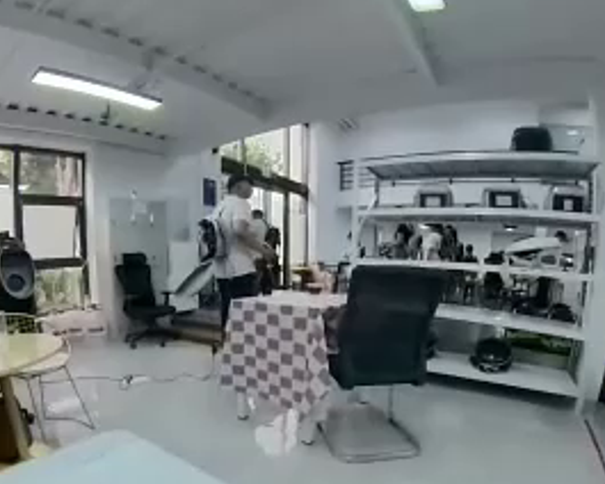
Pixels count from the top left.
**How far away does pixel [521, 348] sit from the point where this was shot (metres)? Roughly is fine.**
Around 2.8 meters.

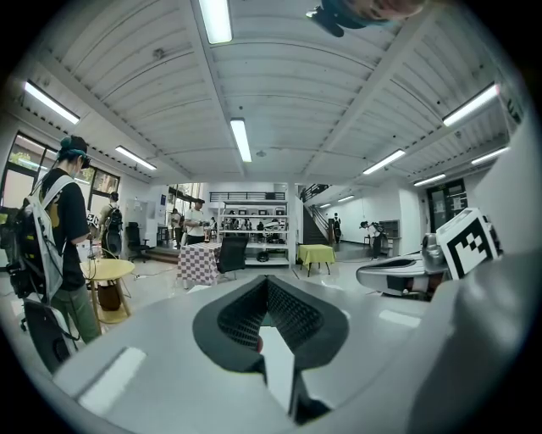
**How far away does pixel [168, 253] sit from the point where this was shot (metres)? Roughly is fine.**
Around 3.3 meters.

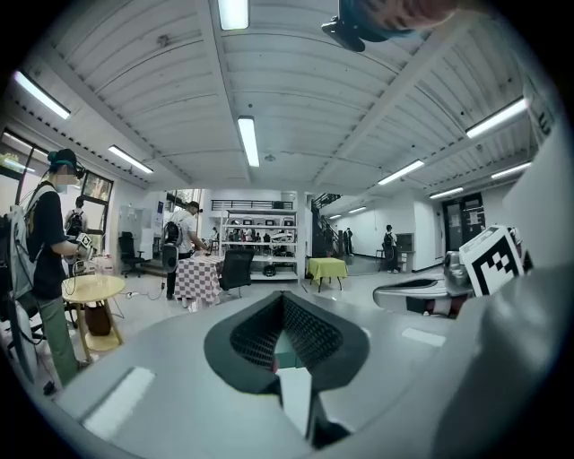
**How far away does pixel [186, 160] sit from the point where this was shot (metres)? Roughly is fine.**
Around 2.6 meters.

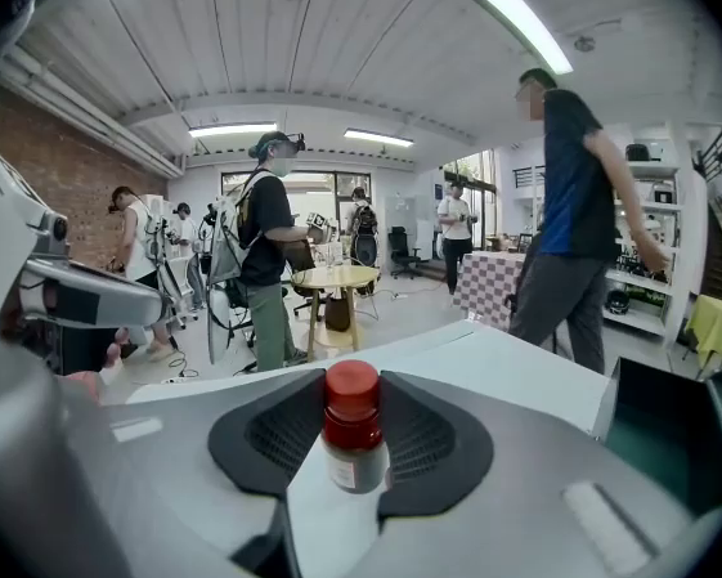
**How far away does pixel [317, 339] sit from the point where this was shot (metres)? Roughly is fine.**
Around 1.3 meters.

